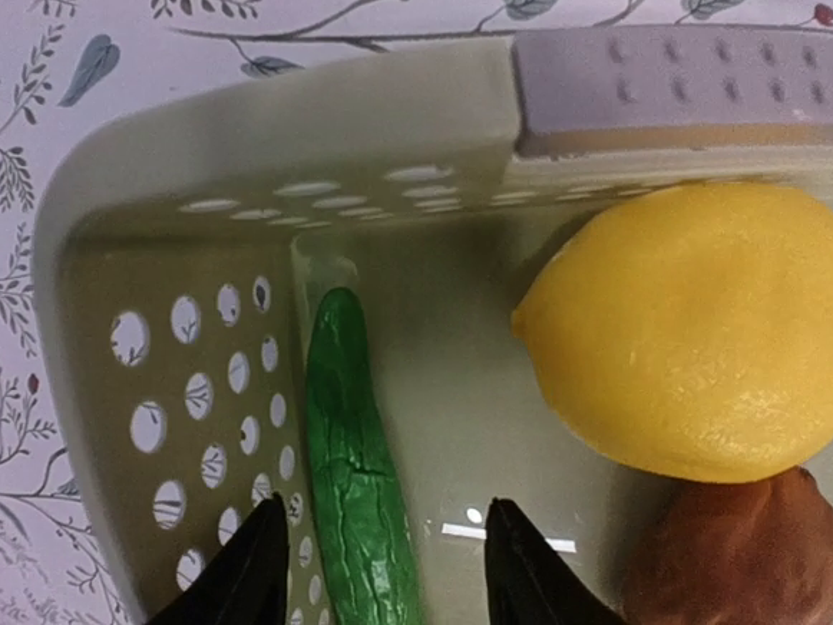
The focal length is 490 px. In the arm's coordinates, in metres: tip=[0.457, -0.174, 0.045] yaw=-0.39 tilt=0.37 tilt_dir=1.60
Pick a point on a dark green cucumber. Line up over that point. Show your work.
Dark green cucumber: pixel (359, 509)
Where the gripper would land: (410, 440)
Gap right in the picture ≈ -0.012 m
Gap up in the picture ≈ -0.015 m
Picture right, in the arm's axes = (cos(yaw), sin(yaw)) = (cos(-0.39), sin(-0.39)) = (0.925, -0.380)
Picture up, in the arm's axes = (-sin(yaw), cos(yaw)) = (0.380, 0.925)
Move = gap right * picture right + gap up * picture up = -0.012 * (0.925, -0.380) + (-0.015) * (0.380, 0.925) = (-0.017, -0.009) m
Goal = tip + move = (0.457, -0.174) + (-0.017, -0.009) = (0.440, -0.183) m
Distance to move = sqrt((-0.017)^2 + (-0.009)^2) = 0.019 m
Lined up before the move (within 0.02 m)? 0.019 < 0.02, so yes
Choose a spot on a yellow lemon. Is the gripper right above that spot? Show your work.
Yellow lemon: pixel (684, 327)
Where the gripper would land: (410, 440)
Gap right in the picture ≈ 0.052 m
Gap up in the picture ≈ 0.044 m
Picture right, in the arm's axes = (cos(yaw), sin(yaw)) = (cos(-0.39), sin(-0.39)) = (0.925, -0.380)
Picture up, in the arm's axes = (-sin(yaw), cos(yaw)) = (0.380, 0.925)
Move = gap right * picture right + gap up * picture up = 0.052 * (0.925, -0.380) + 0.044 * (0.380, 0.925) = (0.065, 0.021) m
Goal = tip + move = (0.457, -0.174) + (0.065, 0.021) = (0.522, -0.153) m
Distance to move = sqrt(0.065^2 + 0.021^2) = 0.068 m
Lined up (within 0.02 m)? 0.068 >= 0.02, so no
